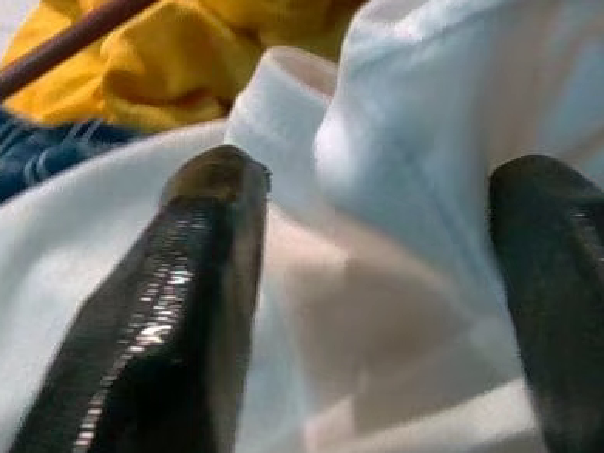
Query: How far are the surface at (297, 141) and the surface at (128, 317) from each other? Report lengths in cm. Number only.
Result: 5.7
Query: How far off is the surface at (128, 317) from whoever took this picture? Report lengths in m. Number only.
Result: 0.065
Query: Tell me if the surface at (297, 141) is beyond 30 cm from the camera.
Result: no
